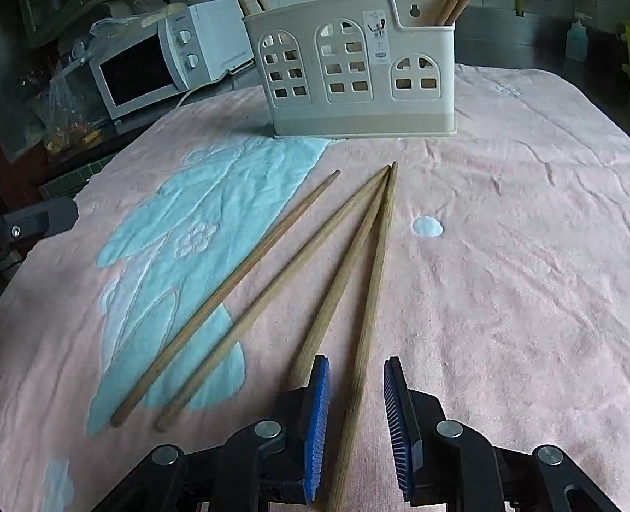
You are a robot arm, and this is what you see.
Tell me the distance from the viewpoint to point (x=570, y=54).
It's about 63.5 centimetres away.

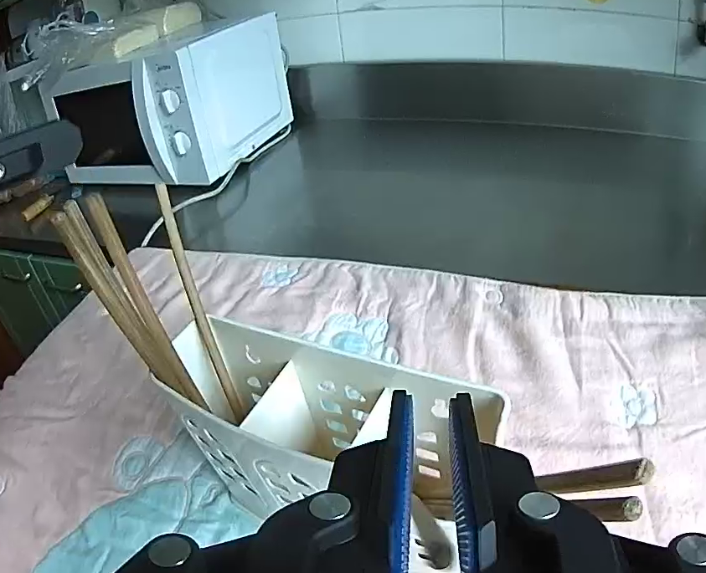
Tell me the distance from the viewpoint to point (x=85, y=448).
It's about 42.3 centimetres away.

